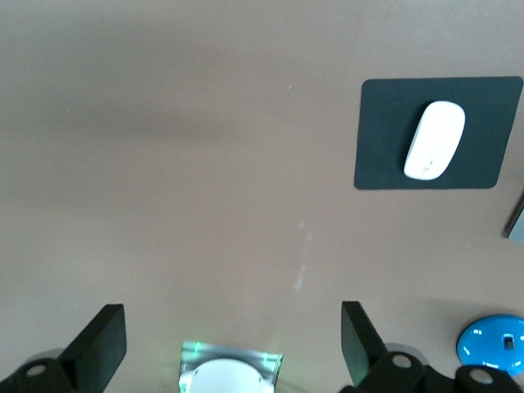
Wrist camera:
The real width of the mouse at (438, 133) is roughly 6 cm.
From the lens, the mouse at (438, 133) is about 48 cm away.
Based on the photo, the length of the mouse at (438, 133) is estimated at 11 cm.
